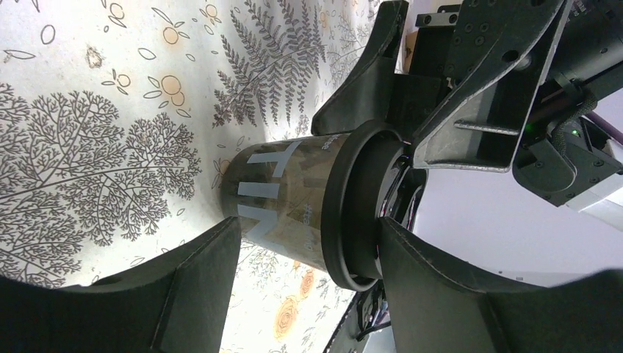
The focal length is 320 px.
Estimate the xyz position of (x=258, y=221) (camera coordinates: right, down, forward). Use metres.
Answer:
(-0.030, 0.023, 0.173)

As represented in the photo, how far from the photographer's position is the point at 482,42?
7.80 inches

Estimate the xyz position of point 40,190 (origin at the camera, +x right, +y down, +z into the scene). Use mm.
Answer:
(-103, 4, 119)

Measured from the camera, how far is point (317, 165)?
0.150 m

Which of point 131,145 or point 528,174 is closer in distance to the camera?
point 131,145

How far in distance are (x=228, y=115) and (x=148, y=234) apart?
0.280 feet

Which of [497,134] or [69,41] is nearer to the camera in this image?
[69,41]

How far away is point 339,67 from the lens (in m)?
0.333

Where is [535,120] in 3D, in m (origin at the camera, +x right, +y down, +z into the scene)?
(0.188, -0.050, 0.264)

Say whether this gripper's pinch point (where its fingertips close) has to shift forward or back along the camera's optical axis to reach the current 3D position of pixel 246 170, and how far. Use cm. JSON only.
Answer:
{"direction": "forward", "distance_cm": 3.8}

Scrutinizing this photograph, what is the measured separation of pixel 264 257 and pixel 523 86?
0.210m

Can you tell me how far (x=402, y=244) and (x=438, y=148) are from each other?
7.7cm

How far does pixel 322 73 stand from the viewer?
0.302 meters

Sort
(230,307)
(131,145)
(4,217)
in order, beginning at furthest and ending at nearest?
(230,307) > (131,145) > (4,217)

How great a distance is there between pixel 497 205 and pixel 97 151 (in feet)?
2.600

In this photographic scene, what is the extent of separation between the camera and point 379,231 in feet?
0.458

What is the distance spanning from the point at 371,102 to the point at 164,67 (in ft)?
0.463

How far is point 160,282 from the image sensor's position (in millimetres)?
72

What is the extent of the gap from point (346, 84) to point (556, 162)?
19.1 centimetres

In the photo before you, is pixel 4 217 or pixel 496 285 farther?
pixel 4 217

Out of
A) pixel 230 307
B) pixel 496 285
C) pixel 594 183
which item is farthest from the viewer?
pixel 594 183

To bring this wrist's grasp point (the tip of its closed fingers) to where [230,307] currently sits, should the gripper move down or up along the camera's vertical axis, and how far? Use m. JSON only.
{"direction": "down", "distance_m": 0.071}

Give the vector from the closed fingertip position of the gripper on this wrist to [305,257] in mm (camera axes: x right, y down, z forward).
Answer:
(-2, 20, 6)

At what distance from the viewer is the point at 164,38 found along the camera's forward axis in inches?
6.12

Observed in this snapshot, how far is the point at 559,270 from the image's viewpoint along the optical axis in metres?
0.723

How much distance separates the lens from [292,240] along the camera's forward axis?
157 millimetres

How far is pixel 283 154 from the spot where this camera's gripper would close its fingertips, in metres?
0.043
